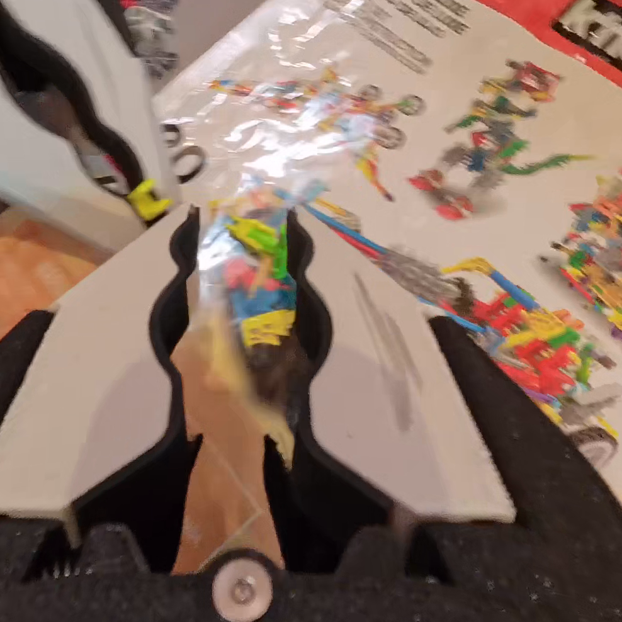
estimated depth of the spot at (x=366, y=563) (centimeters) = 6
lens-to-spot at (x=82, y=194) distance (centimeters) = 14
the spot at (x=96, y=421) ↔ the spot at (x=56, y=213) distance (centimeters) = 9
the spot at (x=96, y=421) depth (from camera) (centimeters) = 7
